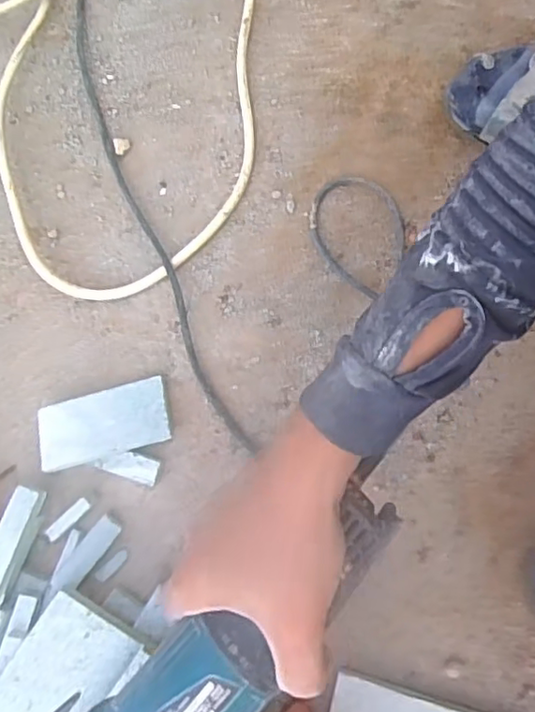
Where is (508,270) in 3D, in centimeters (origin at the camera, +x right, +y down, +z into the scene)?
(10.8, -3.8, 25.8)

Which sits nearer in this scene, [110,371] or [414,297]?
[414,297]

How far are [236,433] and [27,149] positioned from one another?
326mm

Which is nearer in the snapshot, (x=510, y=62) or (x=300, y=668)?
(x=300, y=668)

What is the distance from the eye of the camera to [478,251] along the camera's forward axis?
25.9cm

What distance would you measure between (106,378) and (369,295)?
23.2 centimetres

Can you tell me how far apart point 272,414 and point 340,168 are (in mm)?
223

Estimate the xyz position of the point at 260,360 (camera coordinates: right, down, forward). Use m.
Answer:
(-0.005, 0.000, 0.517)

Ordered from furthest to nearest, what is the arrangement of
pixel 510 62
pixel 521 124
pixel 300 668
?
pixel 510 62
pixel 300 668
pixel 521 124

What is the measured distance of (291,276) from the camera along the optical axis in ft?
1.705

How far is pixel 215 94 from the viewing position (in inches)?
21.16

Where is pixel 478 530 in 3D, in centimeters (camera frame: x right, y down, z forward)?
(16.7, 13.3, 49.4)

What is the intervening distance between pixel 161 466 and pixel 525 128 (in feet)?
1.256

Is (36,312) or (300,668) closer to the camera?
(300,668)

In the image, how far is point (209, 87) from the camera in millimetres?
539

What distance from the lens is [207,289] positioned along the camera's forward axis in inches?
20.69

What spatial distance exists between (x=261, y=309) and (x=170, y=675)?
274 millimetres

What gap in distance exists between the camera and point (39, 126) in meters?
0.554

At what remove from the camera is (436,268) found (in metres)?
0.270

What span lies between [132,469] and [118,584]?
8.6 cm

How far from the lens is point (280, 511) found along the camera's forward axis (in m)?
0.293

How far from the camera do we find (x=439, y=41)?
51.6 centimetres

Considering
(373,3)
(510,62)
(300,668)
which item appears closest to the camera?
(300,668)
